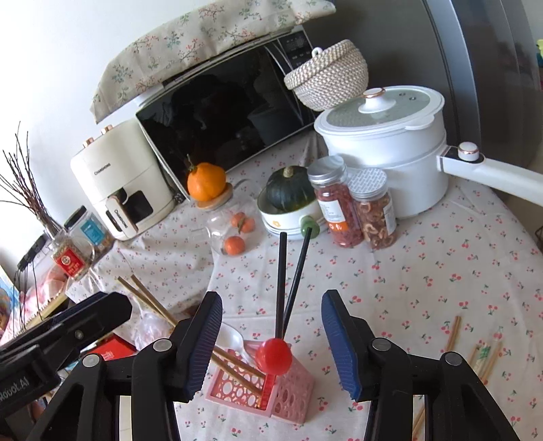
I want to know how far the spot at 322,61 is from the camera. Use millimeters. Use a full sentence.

In camera coordinates, the spot at 322,61 has a depth of 361 mm.

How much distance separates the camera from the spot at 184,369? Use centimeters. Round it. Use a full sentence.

Along the camera's viewing axis, the spot at 184,369 is 7 cm out.

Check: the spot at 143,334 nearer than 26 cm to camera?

no

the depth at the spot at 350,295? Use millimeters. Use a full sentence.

The spot at 350,295 is at a depth of 348 mm.

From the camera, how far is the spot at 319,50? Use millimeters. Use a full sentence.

The estimated depth of the spot at 319,50 from the camera is 427 mm.

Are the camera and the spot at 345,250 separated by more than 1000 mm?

no

